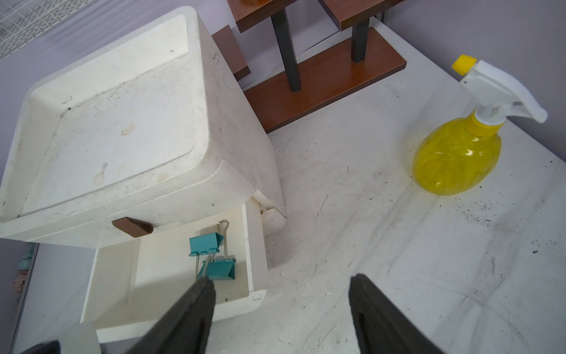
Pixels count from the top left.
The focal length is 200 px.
What distance is the spot at (375, 244) from the camera at? Use meters. Tell me briefly.
About 0.325 m from the camera.
Is the spot at (147, 229) more than 0.1 m from where the picture was taken?
Yes.
Which one is closer to the lens, the spot at (192, 333) or the spot at (215, 220), in this image? Tell me briefly.
The spot at (192, 333) sits closer.
How far away from the viewer does the spot at (364, 62) sit? Use meters. Tell me briefly.
Maybe 0.466 m.
Measure how far the spot at (147, 229) and the spot at (364, 62) are from each other. Use meters. Tell me briefly.
Just about 0.524 m.
Which one's further back, the spot at (471, 325) or the spot at (493, 172)? Tell me briefly.
The spot at (493, 172) is further.
